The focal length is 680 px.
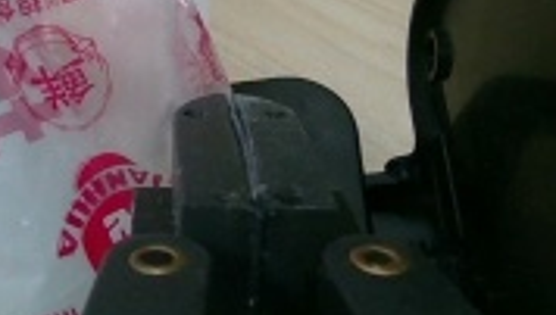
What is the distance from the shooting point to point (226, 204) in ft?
0.267

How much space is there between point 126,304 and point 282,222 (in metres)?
0.024

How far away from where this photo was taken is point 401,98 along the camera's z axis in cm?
25.1

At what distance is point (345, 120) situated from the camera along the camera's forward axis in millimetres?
157

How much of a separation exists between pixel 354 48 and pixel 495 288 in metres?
0.177

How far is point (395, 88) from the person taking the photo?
0.253 meters

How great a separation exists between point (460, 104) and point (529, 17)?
33 mm

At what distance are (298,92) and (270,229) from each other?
83mm

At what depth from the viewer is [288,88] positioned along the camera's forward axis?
6.37 inches

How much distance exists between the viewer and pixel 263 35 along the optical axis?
0.888 feet

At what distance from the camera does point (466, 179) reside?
5.05 inches

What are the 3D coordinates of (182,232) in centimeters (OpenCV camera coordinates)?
(-1.2, 0.9, 8.1)

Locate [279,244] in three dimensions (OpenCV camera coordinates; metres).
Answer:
(0.000, 0.010, 0.082)

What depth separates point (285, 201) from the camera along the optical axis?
83 mm

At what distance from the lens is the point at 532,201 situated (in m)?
0.101

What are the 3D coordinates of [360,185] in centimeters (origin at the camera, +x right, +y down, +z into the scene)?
(1.7, 0.6, 15.0)
